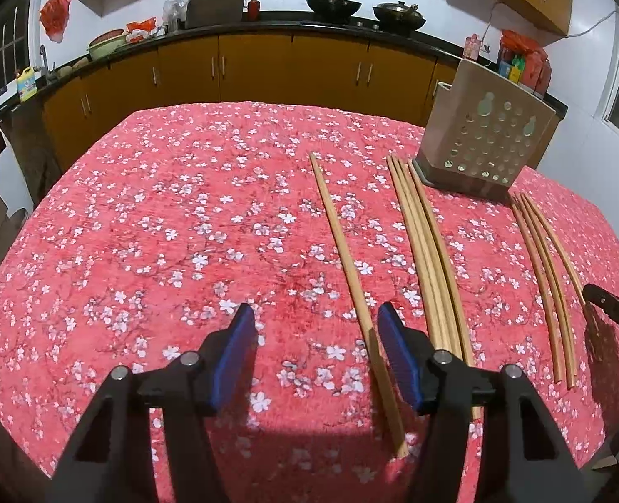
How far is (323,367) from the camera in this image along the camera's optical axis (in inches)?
5.01

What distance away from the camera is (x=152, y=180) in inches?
8.44

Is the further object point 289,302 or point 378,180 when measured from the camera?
point 378,180

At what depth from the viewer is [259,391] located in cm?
11.6

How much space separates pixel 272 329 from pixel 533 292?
23.1 centimetres

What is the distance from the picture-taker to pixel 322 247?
0.181 meters

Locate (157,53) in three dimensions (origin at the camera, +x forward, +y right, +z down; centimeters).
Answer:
(88.1, -84.1, -106.1)

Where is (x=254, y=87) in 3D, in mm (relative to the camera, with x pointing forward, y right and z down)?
(1121, -297, -854)

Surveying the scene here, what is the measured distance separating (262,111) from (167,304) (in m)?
0.304

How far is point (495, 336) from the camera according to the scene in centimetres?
14.2

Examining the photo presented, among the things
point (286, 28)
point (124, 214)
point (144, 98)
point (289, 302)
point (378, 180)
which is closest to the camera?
point (289, 302)

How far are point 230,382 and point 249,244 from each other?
11.1 cm

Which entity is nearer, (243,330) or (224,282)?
(243,330)

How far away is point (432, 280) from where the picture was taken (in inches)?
6.49

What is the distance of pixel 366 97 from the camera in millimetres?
1157

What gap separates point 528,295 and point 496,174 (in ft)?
0.471

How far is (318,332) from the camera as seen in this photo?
0.140m

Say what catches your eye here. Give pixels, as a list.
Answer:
- black counter [275,16]
